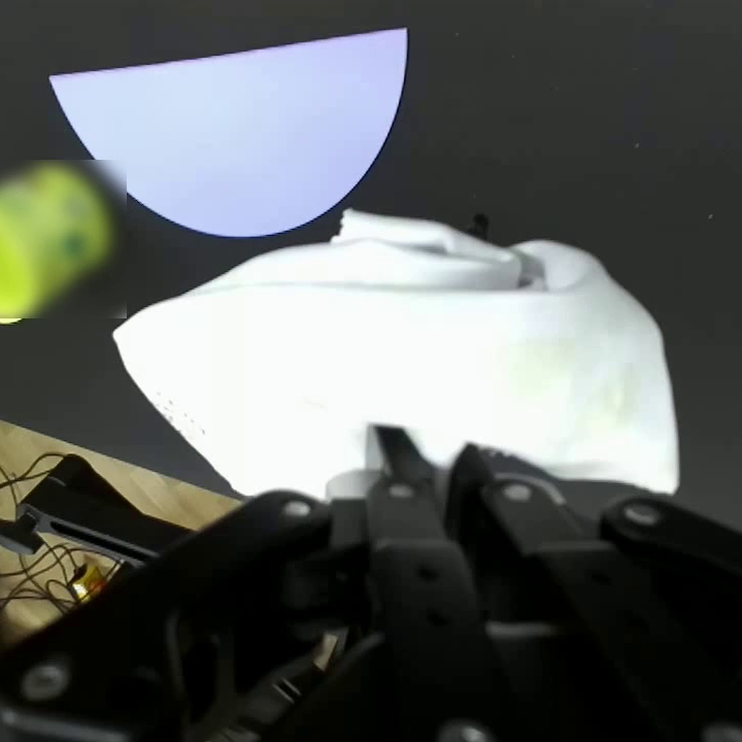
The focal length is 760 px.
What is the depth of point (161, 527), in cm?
46.0
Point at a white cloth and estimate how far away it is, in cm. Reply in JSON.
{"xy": [376, 328], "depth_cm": 16.2}
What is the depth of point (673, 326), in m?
0.459
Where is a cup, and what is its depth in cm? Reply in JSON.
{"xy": [24, 238], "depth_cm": 51.2}
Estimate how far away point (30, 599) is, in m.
2.622
